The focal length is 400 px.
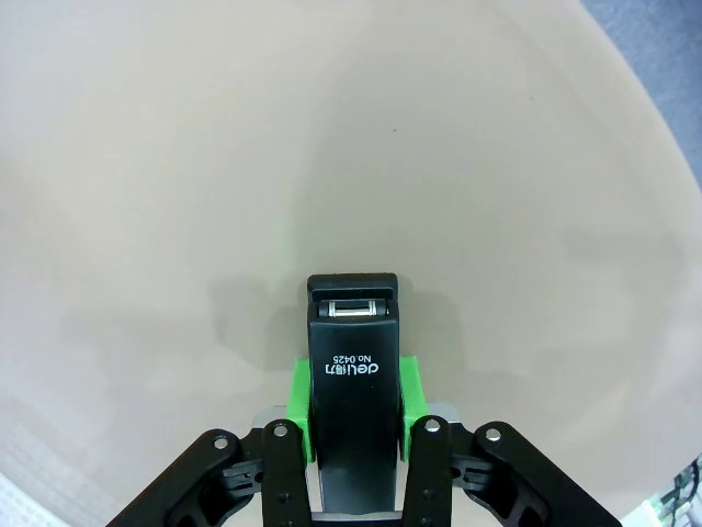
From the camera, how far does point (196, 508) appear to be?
81 mm

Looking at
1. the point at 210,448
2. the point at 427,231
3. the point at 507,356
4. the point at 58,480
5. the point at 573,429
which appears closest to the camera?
the point at 210,448

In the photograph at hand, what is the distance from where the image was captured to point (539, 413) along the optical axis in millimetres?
173

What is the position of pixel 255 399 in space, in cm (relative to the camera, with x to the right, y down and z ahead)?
(-4.3, 5.8, 16.9)

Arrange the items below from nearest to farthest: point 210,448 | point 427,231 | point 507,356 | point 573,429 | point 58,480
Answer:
1. point 210,448
2. point 427,231
3. point 507,356
4. point 573,429
5. point 58,480

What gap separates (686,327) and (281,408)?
0.20 meters

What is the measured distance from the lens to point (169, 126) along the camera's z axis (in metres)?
0.12

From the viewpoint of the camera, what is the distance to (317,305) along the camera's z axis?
0.12 meters

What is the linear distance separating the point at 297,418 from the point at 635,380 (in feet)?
0.58

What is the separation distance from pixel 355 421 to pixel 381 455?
15mm

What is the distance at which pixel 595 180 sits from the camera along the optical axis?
0.420 feet

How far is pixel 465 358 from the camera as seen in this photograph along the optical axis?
15.9 centimetres

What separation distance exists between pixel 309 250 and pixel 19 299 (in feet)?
0.51

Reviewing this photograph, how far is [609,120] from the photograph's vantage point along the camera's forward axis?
0.12 m

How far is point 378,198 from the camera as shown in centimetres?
13.3

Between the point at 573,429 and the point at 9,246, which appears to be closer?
the point at 9,246

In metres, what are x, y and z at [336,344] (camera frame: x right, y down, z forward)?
(-0.004, 0.021, 0.111)

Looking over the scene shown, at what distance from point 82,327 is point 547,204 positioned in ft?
0.67

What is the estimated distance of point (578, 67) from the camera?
0.367ft

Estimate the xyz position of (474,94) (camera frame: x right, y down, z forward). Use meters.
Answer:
(0.040, -0.057, 0.118)

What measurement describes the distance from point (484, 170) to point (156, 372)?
162 mm

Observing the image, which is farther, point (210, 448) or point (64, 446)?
point (64, 446)

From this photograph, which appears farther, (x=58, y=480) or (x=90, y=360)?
(x=58, y=480)
